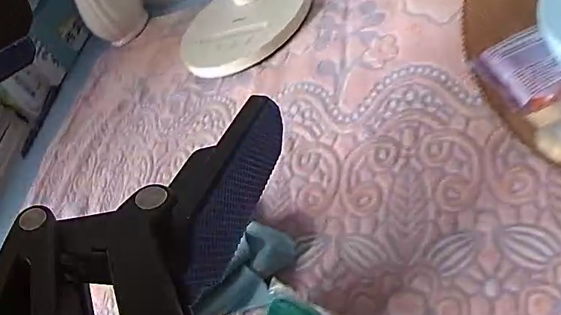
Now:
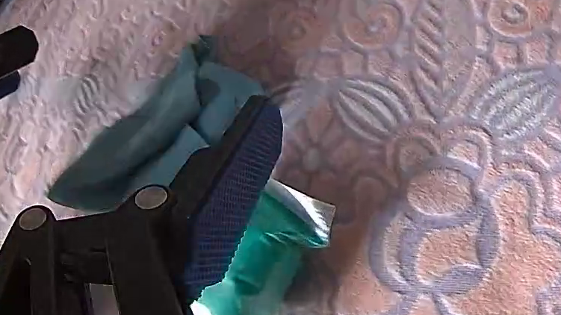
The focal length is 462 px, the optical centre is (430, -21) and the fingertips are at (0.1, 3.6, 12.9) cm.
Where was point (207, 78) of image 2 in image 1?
[254, 235]
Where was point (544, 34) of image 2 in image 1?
[471, 209]
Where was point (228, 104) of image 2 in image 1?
[270, 252]
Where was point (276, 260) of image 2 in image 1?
out of view
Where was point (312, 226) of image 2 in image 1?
out of view
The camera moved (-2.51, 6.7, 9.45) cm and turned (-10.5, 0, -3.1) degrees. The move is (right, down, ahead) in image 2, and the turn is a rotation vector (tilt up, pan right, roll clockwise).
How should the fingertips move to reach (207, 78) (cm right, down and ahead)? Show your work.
Match in image 1: (254, 235)
Lens distortion: too large to triangulate
Depth by eye ≈ 18.0 cm
Right of the camera ≈ -9.7 cm
Down from the camera ≈ 4.3 cm
Offset = (right, down, depth) - fingertips = (-9.7, 4.3, 18.0) - (0.1, 3.6, 12.9) = (-9.8, 0.7, 5.1) cm
If I closed now, would that point be between the fingertips? no
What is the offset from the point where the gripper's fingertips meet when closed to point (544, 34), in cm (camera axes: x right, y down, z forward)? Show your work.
Match in image 1: (471, 209)
Lens distortion: large, but it mostly cancels out here
Corrected for the turn = (471, 209) rotated by (10.5, 0, 3.1) degrees = (459, 113)
Parallax in x = 459 - 544 = -85 px
Pixels from centre = 459 - 430 = 29 px
Depth = (focal length · move right - pixels from centre · move ahead) / parallax = (462 · (-2.51) - 29 · 9.45) / (-85) = (-1159.62 - 274.05) / (-85) = -1433.67 / (-85) = 16.9 cm
Right of the camera ≈ 4.3 cm
Down from the camera ≈ 2.1 cm
Offset = (right, down, depth) - fingertips = (4.3, 2.1, 16.9) - (0.1, 3.6, 12.9) = (4.2, -1.5, 4.0) cm
If I closed now, would that point be between the fingertips? no
